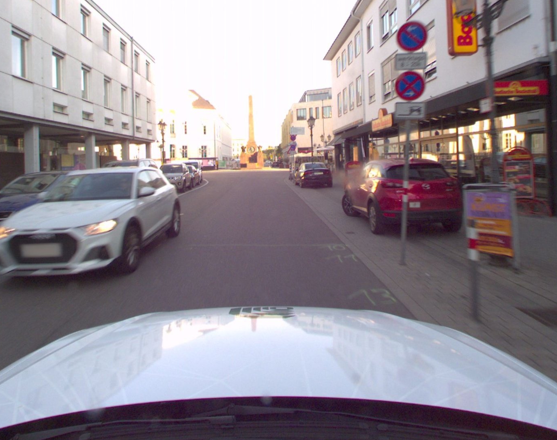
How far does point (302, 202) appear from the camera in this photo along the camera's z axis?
14432 mm

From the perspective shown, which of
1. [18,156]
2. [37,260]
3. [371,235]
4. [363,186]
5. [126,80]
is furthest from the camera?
[126,80]

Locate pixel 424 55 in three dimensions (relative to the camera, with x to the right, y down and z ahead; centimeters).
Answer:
(197, -220, 519)

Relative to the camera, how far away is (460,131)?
46.0ft

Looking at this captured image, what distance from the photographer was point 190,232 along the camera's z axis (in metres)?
8.54

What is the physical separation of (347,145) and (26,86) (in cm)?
2395

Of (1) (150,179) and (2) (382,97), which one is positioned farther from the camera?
(2) (382,97)

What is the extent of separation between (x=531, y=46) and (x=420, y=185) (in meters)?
5.65

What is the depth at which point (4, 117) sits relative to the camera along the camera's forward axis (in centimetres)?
1490

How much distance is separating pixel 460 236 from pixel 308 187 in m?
18.3

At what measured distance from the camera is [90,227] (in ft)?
16.9

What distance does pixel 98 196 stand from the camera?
606 centimetres

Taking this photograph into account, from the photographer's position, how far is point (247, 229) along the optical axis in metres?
8.96

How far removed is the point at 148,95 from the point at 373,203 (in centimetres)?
3112

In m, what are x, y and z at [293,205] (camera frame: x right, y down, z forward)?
(0.43, -0.51, 13.44)

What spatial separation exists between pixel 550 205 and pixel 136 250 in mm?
9372

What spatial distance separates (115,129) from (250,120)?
117 ft

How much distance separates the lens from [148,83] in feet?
111

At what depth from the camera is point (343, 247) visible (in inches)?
278

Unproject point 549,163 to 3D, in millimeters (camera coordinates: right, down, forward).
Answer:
(6334, -1351, 9590)

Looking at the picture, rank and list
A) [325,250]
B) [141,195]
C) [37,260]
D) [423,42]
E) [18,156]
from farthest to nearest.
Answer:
1. [18,156]
2. [325,250]
3. [141,195]
4. [37,260]
5. [423,42]

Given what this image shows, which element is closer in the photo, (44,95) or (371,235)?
(371,235)
